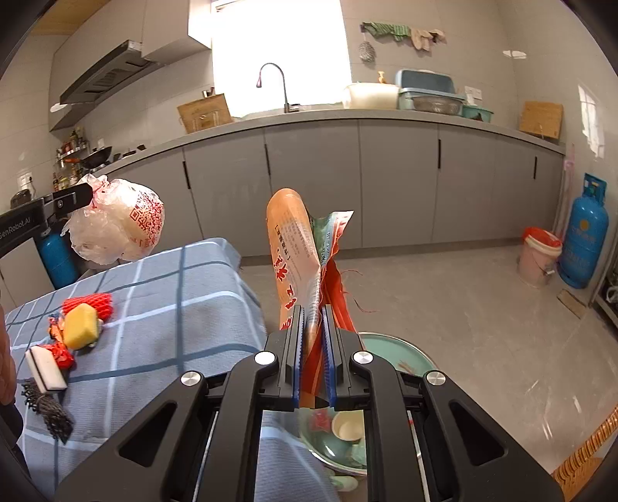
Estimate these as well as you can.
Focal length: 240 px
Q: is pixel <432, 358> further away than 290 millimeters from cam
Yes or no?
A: yes
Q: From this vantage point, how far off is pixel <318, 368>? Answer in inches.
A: 4.0 inches.
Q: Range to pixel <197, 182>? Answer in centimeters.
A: Depth: 107.4 centimeters.
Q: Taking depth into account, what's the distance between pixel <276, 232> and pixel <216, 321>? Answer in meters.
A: Close to 0.162 meters.
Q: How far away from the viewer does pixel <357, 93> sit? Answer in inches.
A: Its depth is about 35.0 inches.
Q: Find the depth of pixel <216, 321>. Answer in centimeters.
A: That's 27.0 centimeters.
